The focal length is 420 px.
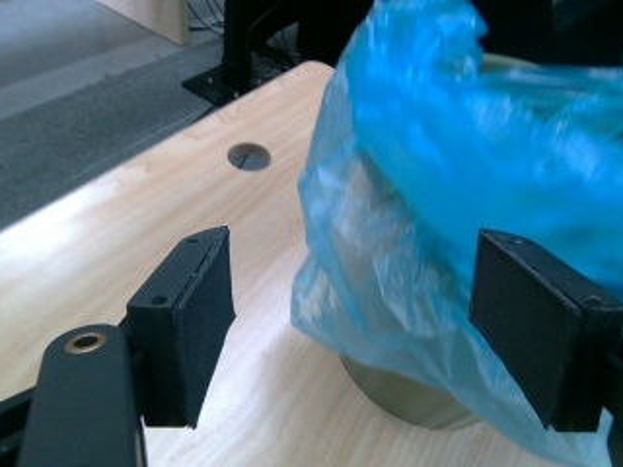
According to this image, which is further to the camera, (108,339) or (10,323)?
(10,323)

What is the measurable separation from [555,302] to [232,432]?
0.894ft

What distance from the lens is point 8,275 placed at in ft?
1.12

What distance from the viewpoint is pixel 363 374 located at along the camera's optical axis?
313 mm

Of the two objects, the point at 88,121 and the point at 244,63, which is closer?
the point at 88,121

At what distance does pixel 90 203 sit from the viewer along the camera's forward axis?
40.3 centimetres

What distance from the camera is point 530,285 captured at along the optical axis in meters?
0.08

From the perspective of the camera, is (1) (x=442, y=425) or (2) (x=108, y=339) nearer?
(2) (x=108, y=339)

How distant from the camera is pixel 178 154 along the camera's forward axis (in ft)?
1.53

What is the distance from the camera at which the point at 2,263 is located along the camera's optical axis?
1.143 feet

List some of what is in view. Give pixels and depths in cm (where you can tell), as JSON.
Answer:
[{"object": "bucket", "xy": [400, 395], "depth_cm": 29.5}, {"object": "bag", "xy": [526, 146]}]

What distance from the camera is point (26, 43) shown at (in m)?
1.73

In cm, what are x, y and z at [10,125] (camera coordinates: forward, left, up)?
(141.0, 100.4, 36.1)

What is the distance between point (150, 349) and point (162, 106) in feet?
5.62

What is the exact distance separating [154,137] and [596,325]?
1584mm

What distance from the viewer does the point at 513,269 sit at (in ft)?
0.28

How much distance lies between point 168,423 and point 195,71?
6.357 feet

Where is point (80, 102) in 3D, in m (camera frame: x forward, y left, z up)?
(1.552, 0.847, 0.483)
